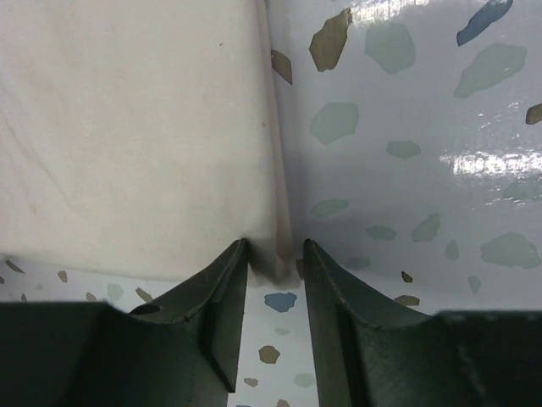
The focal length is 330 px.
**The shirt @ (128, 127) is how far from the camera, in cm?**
Approximately 15.3 cm.

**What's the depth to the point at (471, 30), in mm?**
Approximately 101 mm.

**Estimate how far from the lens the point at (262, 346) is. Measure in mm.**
Approximately 190 mm.

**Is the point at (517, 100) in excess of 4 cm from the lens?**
Yep.

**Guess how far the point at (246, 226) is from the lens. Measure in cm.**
Approximately 15.3 cm.

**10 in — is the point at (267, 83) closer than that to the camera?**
Yep.

